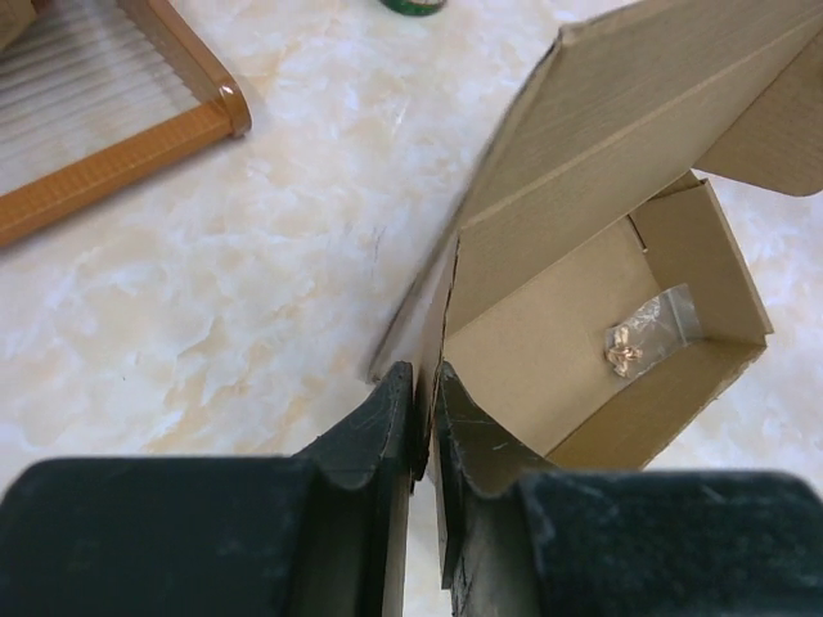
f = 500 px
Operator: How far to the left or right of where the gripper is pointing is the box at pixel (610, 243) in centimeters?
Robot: 10.8 cm to the right
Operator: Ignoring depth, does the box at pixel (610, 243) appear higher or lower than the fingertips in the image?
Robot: higher
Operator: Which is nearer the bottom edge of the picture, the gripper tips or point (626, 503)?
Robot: point (626, 503)
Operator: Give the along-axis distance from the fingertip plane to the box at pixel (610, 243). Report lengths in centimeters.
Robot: ~13.4 cm
